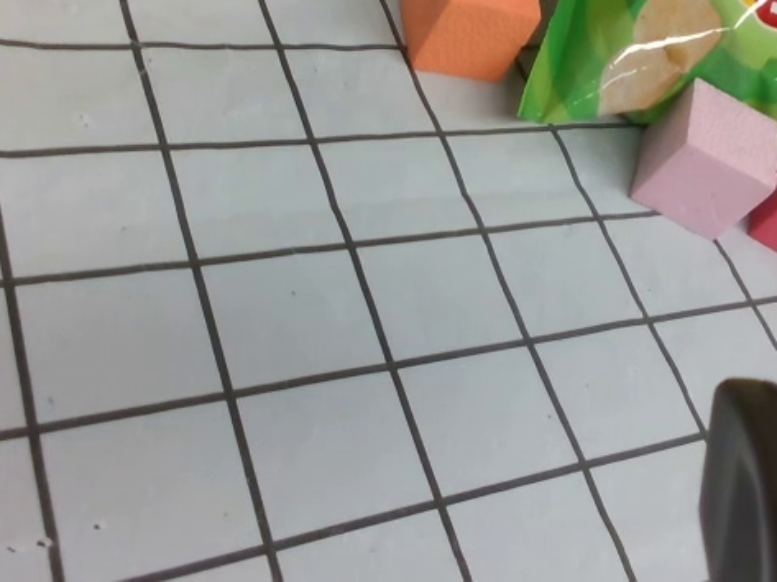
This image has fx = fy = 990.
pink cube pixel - (703, 160)
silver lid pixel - Not in this picture
